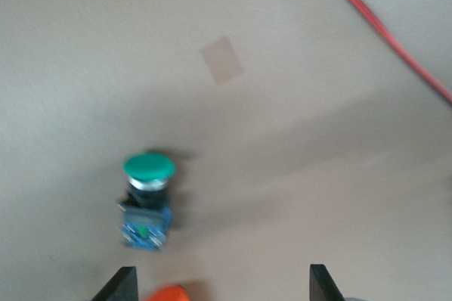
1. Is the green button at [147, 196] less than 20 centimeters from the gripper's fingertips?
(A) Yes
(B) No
(A) Yes
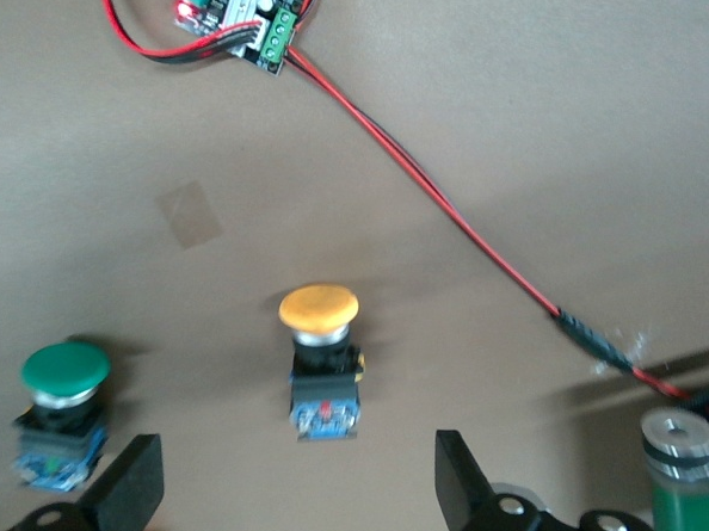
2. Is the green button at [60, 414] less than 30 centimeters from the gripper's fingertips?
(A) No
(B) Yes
(B) Yes
